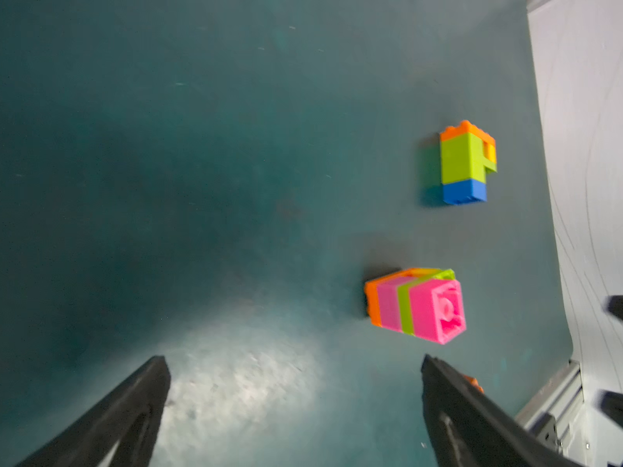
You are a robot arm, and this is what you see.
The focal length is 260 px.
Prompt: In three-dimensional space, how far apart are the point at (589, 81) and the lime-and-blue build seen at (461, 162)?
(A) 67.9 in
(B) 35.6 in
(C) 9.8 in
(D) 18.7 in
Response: D

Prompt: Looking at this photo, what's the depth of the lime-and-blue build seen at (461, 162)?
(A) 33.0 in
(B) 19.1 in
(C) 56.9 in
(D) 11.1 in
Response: D

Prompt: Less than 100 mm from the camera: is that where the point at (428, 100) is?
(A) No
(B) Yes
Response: A

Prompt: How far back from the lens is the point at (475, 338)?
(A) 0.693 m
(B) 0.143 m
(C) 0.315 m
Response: C

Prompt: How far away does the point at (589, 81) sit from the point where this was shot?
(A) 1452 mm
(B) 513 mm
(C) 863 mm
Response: B

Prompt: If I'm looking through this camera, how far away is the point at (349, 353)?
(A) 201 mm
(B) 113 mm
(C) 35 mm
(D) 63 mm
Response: A

